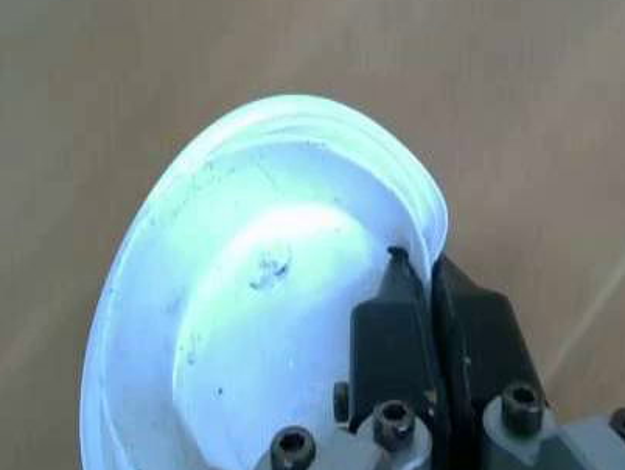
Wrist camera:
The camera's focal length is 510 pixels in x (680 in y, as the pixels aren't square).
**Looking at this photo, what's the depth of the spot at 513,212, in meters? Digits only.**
0.187

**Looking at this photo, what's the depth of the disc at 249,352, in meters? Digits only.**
0.149

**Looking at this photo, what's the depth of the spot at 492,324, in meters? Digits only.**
0.109

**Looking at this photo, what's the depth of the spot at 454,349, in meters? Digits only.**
0.107

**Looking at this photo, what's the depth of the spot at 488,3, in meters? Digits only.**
0.228

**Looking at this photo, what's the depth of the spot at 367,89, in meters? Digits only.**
0.229

